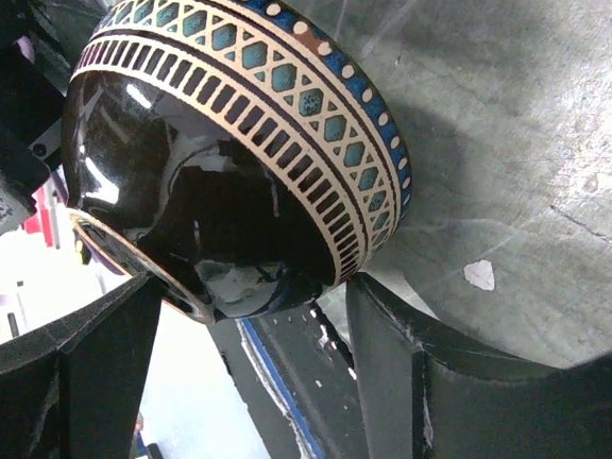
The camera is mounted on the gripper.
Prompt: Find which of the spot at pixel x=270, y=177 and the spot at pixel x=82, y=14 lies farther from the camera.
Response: The spot at pixel x=82, y=14

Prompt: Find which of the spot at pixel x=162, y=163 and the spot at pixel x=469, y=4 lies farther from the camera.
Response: The spot at pixel x=469, y=4

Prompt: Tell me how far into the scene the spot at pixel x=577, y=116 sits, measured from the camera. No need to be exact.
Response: 0.11 m

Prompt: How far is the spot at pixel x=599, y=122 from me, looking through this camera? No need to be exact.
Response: 0.10 m

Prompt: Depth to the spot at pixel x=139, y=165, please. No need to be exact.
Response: 0.10 m

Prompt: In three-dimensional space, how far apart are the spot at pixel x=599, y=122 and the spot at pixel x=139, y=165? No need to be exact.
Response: 0.10 m

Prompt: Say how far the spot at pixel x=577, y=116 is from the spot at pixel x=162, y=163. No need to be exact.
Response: 0.09 m

